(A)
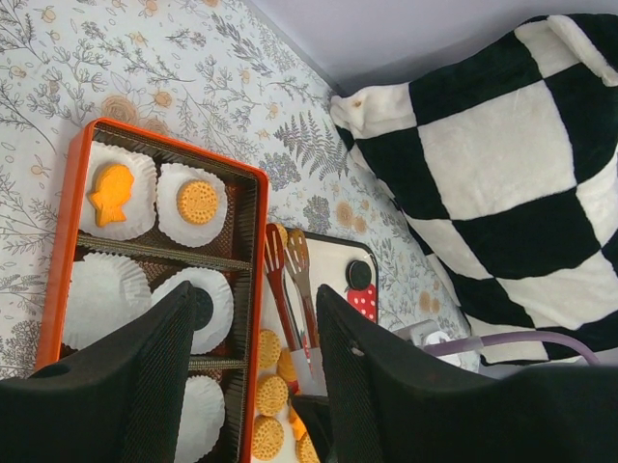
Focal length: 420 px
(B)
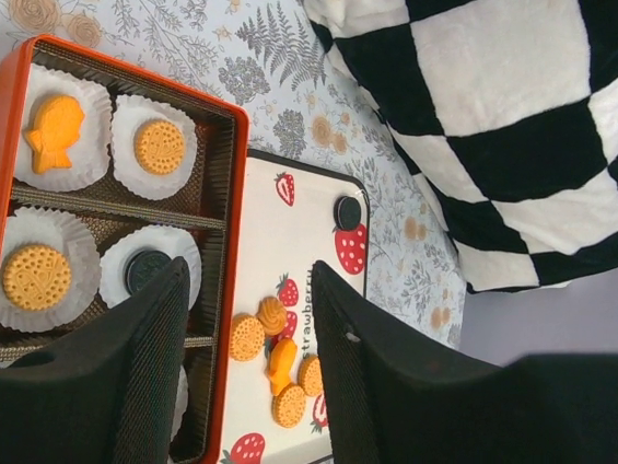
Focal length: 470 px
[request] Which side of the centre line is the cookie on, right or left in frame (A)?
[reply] left
